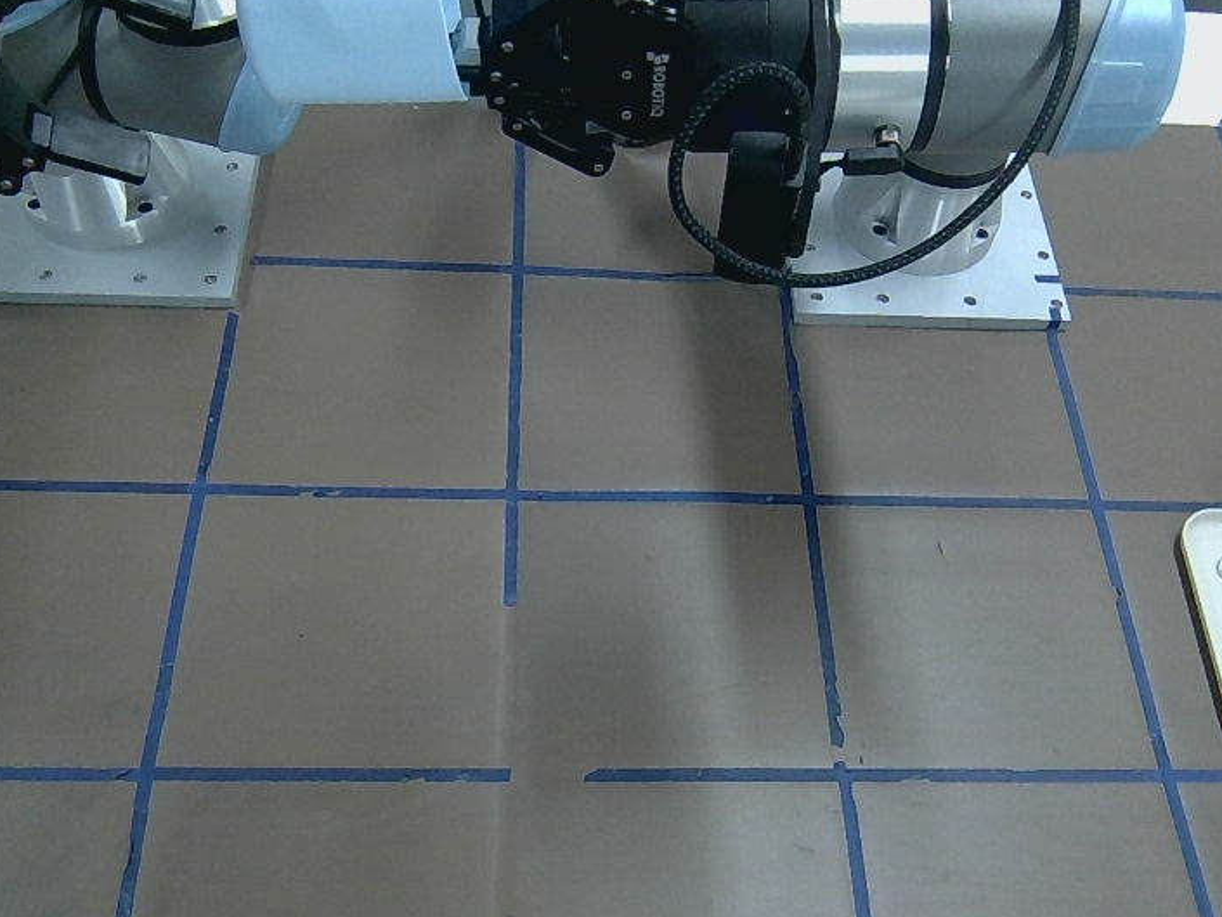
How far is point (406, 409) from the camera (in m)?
1.005
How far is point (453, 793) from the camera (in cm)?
84.0
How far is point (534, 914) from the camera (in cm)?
80.4
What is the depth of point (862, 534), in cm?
96.6
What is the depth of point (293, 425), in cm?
99.4
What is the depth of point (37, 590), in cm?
90.6
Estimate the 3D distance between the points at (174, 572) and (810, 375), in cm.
55.0
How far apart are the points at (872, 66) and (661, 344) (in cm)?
54.9
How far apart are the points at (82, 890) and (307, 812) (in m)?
0.152
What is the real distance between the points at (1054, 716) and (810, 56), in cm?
56.4
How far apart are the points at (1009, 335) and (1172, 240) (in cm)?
21.9
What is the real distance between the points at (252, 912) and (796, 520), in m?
0.504
